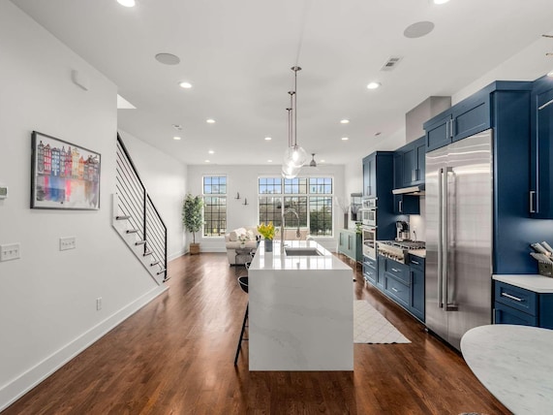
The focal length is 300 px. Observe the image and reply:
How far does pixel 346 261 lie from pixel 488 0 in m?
7.16

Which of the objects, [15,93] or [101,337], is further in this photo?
[101,337]

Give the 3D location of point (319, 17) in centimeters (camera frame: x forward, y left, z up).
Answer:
(250, -35, 157)

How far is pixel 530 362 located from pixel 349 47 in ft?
9.37

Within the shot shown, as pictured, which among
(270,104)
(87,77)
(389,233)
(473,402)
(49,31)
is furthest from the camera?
(389,233)

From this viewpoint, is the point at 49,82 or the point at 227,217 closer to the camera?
the point at 49,82

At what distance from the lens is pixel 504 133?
2.66 metres

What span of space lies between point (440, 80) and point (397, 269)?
258 cm

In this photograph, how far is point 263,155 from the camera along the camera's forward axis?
8714mm

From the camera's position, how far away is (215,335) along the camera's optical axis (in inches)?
136

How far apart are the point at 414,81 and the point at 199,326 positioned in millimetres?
4052

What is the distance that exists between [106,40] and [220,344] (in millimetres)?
3232

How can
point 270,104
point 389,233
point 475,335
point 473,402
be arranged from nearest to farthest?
point 475,335 → point 473,402 → point 270,104 → point 389,233

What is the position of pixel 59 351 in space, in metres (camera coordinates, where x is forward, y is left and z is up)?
(2.76, 2.01, -1.33)

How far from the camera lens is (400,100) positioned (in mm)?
4402

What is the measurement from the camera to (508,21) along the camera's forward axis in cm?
257

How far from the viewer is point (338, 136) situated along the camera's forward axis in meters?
6.56

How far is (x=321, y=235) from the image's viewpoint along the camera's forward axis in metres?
10.8

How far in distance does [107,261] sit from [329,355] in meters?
2.78

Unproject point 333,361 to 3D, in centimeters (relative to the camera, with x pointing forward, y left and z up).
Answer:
(270, -51, -137)

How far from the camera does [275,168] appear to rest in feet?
34.7

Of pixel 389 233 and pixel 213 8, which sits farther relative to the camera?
pixel 389 233

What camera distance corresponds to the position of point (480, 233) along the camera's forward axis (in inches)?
109
